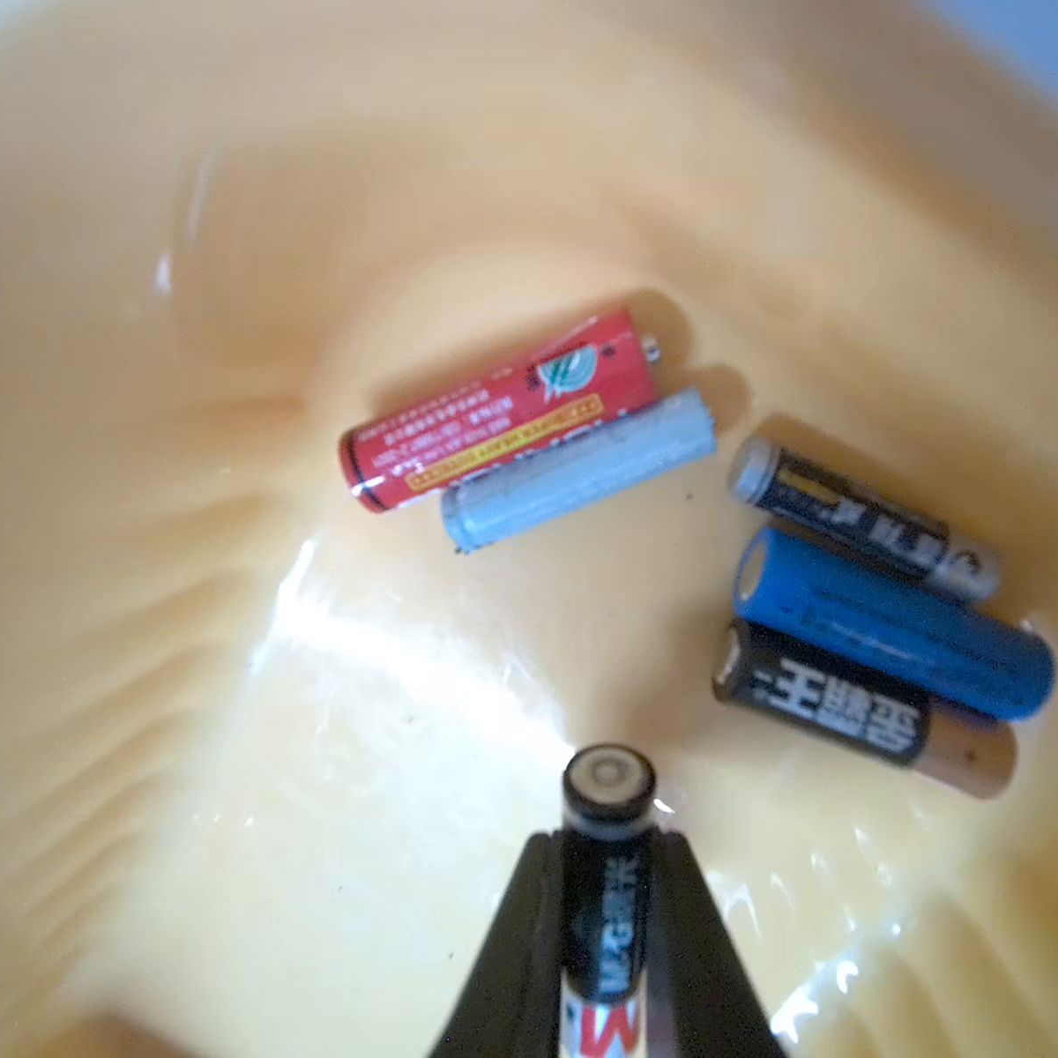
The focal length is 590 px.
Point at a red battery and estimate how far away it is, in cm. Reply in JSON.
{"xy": [570, 387], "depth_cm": 8.3}
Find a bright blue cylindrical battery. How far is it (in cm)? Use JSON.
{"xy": [805, 592], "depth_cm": 8.8}
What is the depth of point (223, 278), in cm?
8.8
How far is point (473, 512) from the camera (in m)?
0.09
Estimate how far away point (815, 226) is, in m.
0.09
